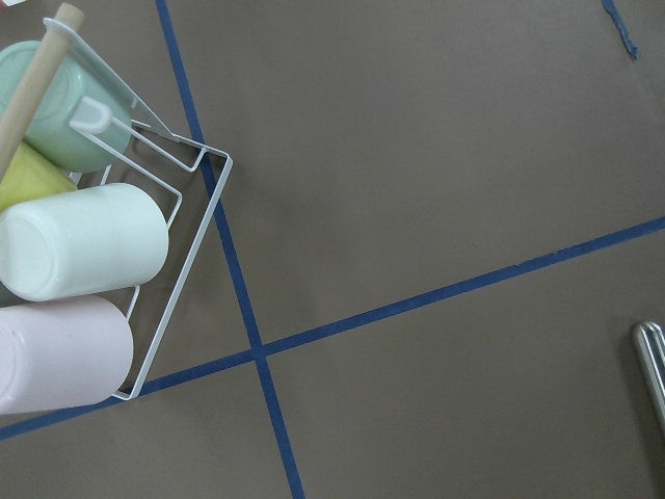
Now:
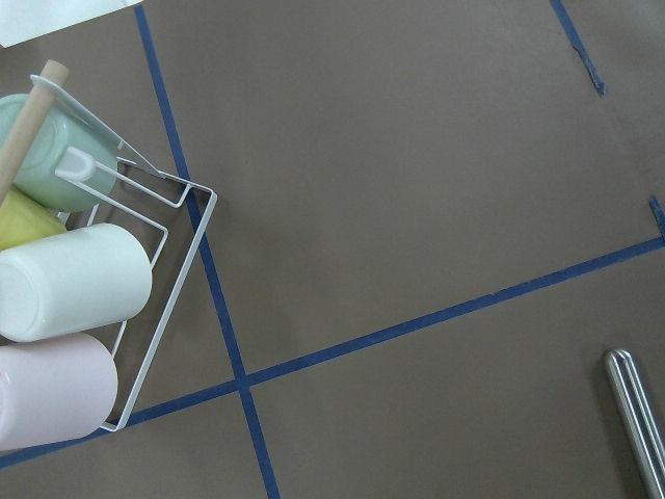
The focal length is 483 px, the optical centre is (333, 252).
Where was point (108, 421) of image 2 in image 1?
[121, 390]
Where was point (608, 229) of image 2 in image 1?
[638, 199]
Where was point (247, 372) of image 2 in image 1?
[264, 342]
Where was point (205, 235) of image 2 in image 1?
[220, 201]
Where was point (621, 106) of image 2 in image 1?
[655, 72]
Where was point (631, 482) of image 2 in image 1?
[656, 458]
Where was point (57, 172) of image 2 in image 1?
[72, 123]
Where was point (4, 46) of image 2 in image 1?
[8, 5]
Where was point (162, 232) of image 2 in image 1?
[176, 196]
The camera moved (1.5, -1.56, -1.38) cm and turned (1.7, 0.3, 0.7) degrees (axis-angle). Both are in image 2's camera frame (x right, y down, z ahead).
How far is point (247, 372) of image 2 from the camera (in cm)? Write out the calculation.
In image 1: (264, 342)
Lens distortion: small
With the camera's turn undone = (264, 342) rotated by (-1.7, -0.3, -0.7) degrees = (262, 358)
Shift in x = 262 − 247 = 15 px
Pixels from centre = 262 − 333 = -71 px
Depth = (focal length × move right − pixels from centre × move ahead) / shift = (483 × 1.5 − (-71) × (-1.38)) / 15 = (724.5 − 97.98) / 15 = 626.52 / 15 = 41.8 cm
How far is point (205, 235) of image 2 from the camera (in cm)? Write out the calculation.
In image 1: (220, 201)
Lens distortion: small
With the camera's turn undone = (220, 201) rotated by (-1.7, -0.3, -0.7) degrees = (217, 217)
Shift in y = 217 − 235 = -18 px
Pixels from centre = 217 − 252 = -35 px
Depth = (focal length × move down − pixels from centre × move ahead) / shift = (483 × (-1.56) − (-35) × (-1.38)) / (-18) = (-753.48 − 48.3) / (-18) = -801.78 / (-18) = 44.5 cm
